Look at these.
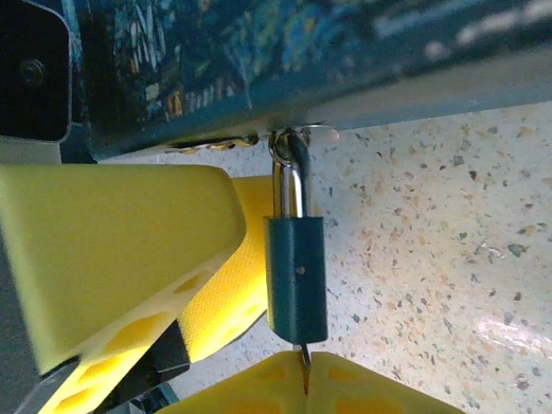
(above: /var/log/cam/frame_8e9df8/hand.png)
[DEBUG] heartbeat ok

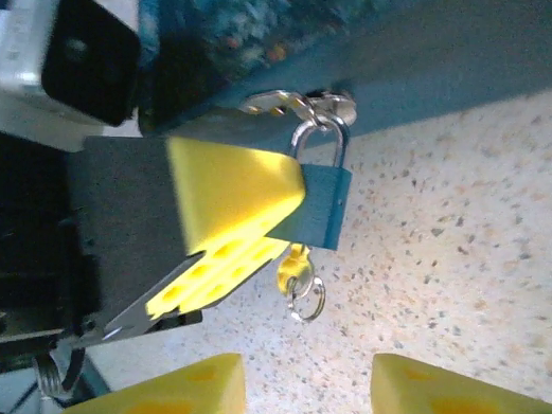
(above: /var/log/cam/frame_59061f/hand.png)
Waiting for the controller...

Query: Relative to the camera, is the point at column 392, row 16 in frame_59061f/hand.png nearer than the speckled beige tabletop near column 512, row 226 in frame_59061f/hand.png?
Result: yes
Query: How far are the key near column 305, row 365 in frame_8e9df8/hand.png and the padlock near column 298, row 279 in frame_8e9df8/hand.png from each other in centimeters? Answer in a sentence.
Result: The real-world distance between the key near column 305, row 365 in frame_8e9df8/hand.png and the padlock near column 298, row 279 in frame_8e9df8/hand.png is approximately 1.8 cm.
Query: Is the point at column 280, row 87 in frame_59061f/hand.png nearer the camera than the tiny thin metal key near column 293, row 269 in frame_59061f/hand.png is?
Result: yes
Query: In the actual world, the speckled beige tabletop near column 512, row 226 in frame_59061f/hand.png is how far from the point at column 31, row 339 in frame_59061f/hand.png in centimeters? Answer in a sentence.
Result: The estimated distance from the point at column 31, row 339 in frame_59061f/hand.png to the speckled beige tabletop near column 512, row 226 in frame_59061f/hand.png is 15.6 cm.
